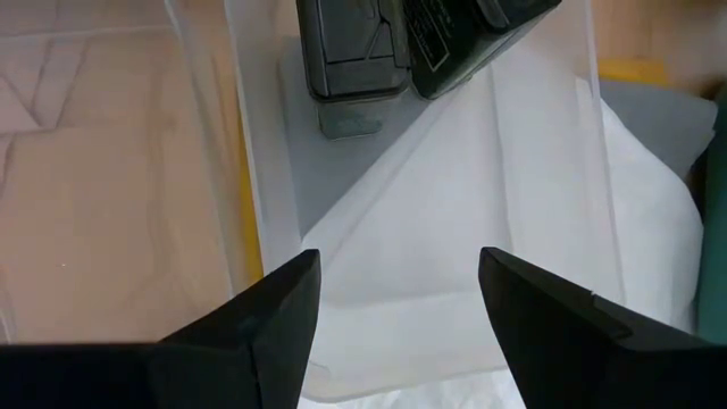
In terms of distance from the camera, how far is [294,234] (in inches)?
7.57

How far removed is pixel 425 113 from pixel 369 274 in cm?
9.0

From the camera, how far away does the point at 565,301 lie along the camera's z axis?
2.76 inches

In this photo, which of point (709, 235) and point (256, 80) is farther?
point (709, 235)

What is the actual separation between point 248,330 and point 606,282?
214 millimetres

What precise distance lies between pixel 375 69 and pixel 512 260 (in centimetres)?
6.5

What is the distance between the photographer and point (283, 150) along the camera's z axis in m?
0.189

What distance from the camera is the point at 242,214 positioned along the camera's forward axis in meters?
0.194

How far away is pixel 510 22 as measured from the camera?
0.367ft

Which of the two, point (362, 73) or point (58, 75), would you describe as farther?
point (58, 75)

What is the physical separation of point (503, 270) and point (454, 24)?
3.41 inches

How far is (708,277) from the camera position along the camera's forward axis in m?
0.210

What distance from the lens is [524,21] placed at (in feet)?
0.369

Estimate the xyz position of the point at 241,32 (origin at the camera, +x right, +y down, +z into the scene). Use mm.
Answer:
(-61, -87, 184)

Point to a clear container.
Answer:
(432, 227)

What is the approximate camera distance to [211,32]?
0.184m

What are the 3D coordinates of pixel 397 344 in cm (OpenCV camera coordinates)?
(1.8, 7.5, 20.0)

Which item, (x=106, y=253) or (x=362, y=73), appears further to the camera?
(x=106, y=253)
